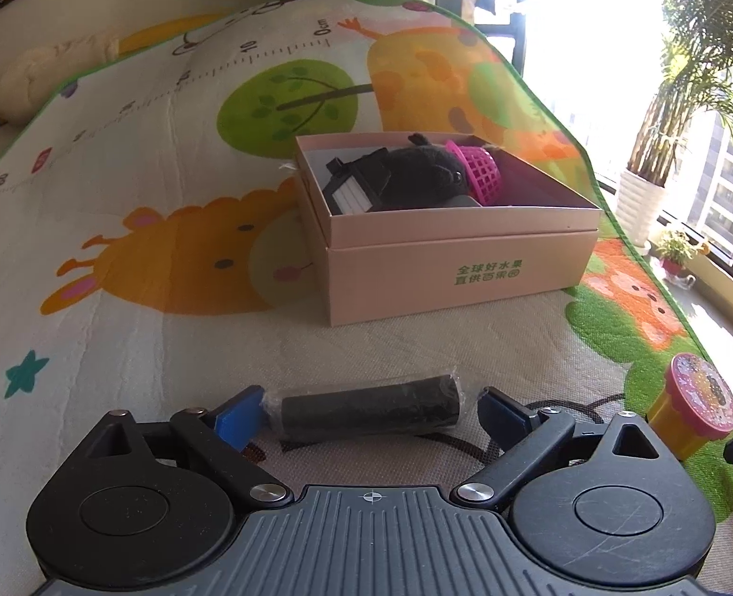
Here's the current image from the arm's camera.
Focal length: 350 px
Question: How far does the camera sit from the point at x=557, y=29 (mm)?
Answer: roughly 1702 mm

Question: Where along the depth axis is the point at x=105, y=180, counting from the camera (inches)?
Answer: roughly 13.3 in

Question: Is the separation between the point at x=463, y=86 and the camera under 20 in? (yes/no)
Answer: yes

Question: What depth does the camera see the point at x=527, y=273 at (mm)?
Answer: roughly 219 mm

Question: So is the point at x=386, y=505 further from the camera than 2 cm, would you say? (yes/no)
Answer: yes

